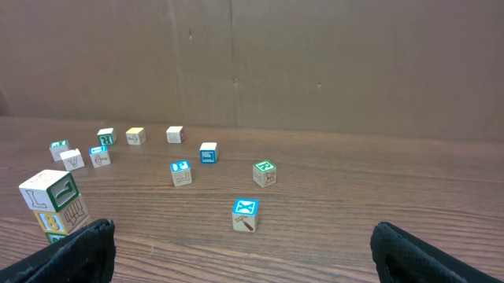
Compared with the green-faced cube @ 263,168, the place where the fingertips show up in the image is lower.
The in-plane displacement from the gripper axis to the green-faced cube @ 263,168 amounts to 2 cm to the right and 14 cm down.
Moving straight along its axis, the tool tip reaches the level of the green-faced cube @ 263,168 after 29 cm.
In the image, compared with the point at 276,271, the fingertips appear higher.
